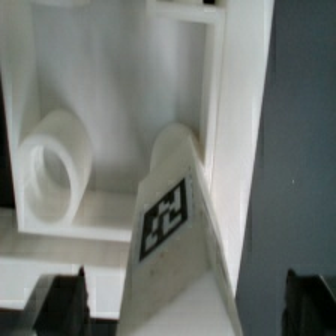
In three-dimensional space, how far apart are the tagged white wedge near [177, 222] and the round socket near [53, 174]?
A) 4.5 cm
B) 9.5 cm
B)
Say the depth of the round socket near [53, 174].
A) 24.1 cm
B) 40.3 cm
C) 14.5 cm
C)
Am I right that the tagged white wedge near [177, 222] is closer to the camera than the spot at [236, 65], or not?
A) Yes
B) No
A)
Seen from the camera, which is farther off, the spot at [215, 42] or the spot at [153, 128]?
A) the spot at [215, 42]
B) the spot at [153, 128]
B)
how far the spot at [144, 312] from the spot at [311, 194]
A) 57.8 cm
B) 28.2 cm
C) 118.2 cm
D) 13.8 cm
D)
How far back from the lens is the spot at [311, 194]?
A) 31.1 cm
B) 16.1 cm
B)
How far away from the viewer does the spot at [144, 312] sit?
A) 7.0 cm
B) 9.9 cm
A)
